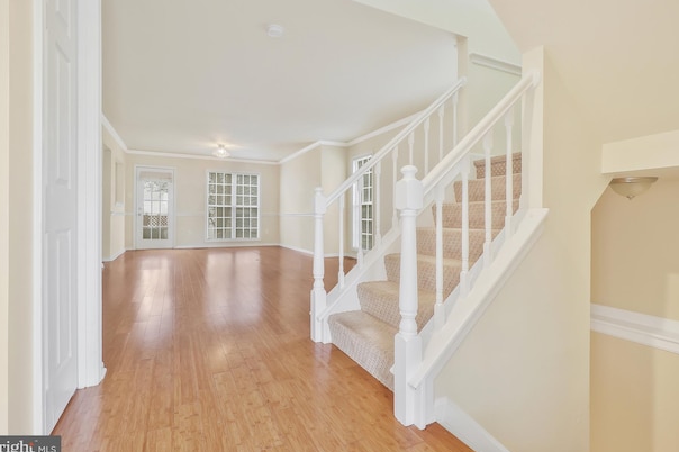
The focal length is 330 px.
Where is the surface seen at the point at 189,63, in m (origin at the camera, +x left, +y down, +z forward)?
(1.51, -1.64, 3.33)

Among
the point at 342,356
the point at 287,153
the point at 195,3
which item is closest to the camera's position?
the point at 342,356

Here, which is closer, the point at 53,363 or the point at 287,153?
the point at 53,363

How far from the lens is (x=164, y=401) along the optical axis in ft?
5.00

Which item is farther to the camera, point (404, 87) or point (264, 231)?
point (264, 231)

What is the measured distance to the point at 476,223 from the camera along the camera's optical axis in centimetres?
225

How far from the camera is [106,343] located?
218 centimetres

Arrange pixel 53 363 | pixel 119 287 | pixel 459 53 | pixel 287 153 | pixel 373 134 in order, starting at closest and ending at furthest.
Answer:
pixel 53 363 < pixel 459 53 < pixel 119 287 < pixel 373 134 < pixel 287 153

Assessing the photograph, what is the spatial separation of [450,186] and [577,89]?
54.4 inches

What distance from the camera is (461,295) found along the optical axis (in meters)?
1.48

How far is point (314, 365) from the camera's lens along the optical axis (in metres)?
1.88

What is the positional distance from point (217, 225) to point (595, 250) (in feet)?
25.9

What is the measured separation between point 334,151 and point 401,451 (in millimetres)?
6013

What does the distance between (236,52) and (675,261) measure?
369cm

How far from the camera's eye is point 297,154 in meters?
7.76

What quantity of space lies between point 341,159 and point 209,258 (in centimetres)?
326

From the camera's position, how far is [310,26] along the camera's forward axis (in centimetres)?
271

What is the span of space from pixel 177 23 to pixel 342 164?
4.43 metres

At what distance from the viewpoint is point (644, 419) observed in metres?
2.05

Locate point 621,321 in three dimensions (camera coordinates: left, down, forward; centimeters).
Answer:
(-186, 62, 217)

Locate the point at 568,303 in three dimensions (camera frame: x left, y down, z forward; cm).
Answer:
(-119, 40, 171)

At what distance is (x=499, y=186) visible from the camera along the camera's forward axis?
227 centimetres

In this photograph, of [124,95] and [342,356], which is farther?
[124,95]
